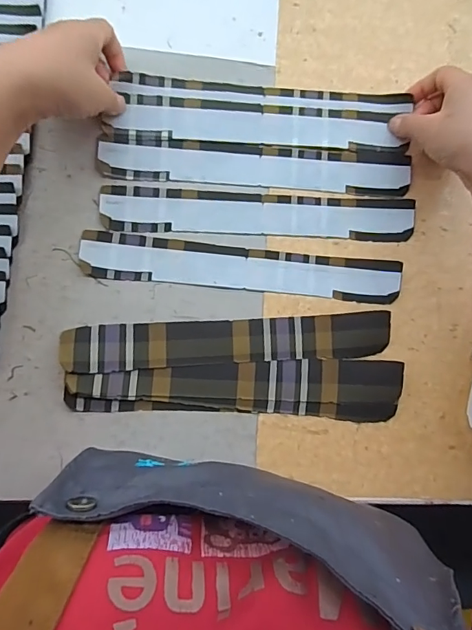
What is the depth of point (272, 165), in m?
0.373
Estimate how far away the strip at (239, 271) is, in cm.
36.8
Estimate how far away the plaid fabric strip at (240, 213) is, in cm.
37.3
